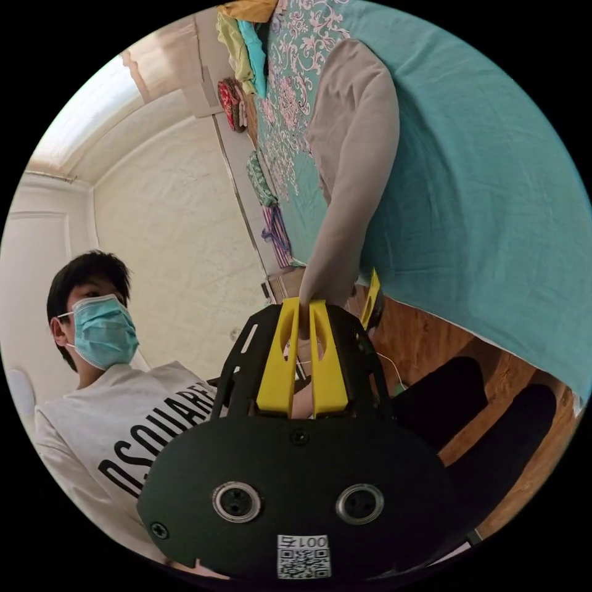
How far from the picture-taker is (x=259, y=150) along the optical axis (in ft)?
3.81

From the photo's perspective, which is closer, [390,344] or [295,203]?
[295,203]

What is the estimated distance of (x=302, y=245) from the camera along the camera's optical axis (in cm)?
104.7

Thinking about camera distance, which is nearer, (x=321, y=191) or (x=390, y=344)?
(x=321, y=191)

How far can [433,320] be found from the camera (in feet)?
2.60

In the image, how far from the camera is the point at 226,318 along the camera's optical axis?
189.7 cm

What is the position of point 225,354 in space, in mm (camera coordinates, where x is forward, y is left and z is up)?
(2016, 884, -648)

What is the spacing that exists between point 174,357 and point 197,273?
1.21 m

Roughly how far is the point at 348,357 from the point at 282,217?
1590 mm

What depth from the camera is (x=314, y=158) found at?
0.39 m

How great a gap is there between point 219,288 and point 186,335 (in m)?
0.78

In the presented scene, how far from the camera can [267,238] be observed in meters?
1.68

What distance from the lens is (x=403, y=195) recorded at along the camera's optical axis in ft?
0.60

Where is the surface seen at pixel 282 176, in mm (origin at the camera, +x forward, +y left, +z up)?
(854, 77, 734)

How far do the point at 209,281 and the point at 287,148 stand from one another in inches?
61.09

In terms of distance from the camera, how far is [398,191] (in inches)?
7.36

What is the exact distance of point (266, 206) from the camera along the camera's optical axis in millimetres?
1471

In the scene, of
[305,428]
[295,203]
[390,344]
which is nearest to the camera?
[305,428]

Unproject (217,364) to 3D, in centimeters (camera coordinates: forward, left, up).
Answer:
(205.0, 101.6, -80.3)

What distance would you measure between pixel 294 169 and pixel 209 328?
73.03 inches

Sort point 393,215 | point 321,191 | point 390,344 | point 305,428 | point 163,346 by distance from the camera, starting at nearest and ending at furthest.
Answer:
point 305,428 < point 393,215 < point 321,191 < point 390,344 < point 163,346

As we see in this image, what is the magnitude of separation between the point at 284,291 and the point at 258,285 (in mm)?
501

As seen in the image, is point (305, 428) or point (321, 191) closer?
point (305, 428)
